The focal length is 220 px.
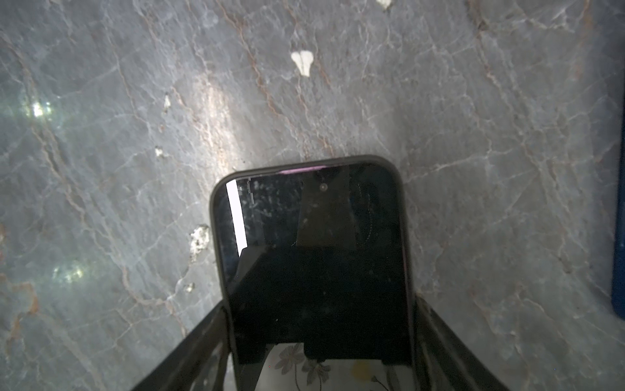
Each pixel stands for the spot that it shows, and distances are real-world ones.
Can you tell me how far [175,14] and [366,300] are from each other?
5.32 inches

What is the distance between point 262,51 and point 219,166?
0.049 m

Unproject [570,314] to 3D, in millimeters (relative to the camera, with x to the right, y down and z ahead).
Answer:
(111, 53, 98)

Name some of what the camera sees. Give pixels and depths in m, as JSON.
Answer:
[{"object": "dark phone", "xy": [311, 236], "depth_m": 0.089}]

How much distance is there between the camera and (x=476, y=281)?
0.097 m

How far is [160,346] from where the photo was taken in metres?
0.099

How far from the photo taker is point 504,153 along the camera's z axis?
94 millimetres

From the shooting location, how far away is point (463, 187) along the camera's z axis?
94 millimetres

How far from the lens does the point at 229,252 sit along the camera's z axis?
90 mm

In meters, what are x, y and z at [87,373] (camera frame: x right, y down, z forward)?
(-0.106, 0.079, 0.100)

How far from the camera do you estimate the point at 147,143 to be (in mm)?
94

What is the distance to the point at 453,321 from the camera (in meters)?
0.098

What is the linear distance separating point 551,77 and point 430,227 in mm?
77

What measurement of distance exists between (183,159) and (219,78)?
3.5cm

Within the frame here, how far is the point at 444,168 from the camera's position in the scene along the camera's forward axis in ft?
0.308
